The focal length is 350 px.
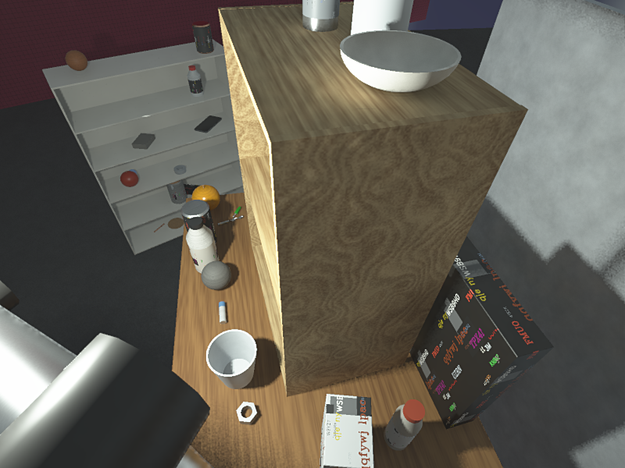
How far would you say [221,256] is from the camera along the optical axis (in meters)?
0.902

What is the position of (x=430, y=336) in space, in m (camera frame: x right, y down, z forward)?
(0.211, 0.183, 0.631)

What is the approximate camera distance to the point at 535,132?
791mm

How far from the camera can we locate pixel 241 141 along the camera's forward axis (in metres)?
0.697

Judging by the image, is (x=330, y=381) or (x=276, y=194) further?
(x=330, y=381)

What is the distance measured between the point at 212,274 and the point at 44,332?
1329 mm

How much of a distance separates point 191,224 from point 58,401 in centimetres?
60.6

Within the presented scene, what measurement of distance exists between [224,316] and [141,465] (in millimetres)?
593

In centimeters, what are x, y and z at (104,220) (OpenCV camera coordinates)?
(-124.0, -8.1, 211.3)

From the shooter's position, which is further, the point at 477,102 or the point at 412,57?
the point at 412,57

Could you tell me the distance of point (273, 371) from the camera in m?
0.698

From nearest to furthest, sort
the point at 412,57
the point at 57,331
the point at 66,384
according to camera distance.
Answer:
the point at 66,384 → the point at 412,57 → the point at 57,331

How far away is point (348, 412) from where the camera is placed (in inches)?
19.59

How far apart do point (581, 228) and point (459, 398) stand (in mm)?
429

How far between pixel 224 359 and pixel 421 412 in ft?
1.217

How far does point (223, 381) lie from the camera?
63.3 centimetres

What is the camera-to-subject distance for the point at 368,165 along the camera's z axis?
323 millimetres

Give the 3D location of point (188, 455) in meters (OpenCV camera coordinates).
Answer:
(-0.088, 0.158, 0.253)

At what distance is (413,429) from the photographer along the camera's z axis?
1.755 feet

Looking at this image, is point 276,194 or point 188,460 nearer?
point 188,460

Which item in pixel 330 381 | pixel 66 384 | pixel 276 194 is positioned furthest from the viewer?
pixel 330 381

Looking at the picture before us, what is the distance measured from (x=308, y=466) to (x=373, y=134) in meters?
0.555

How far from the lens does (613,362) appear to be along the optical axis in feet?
2.211
